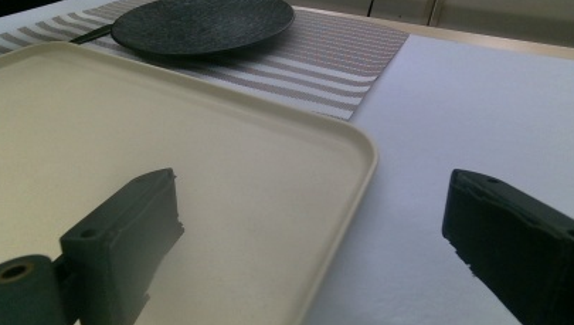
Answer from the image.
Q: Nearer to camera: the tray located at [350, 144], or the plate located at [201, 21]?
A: The tray.
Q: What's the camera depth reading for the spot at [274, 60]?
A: 12.1 in.
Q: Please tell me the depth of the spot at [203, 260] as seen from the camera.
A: 6.0 in.
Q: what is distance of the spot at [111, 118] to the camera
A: 9.3 in.
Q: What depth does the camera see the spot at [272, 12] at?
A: 14.6 in.
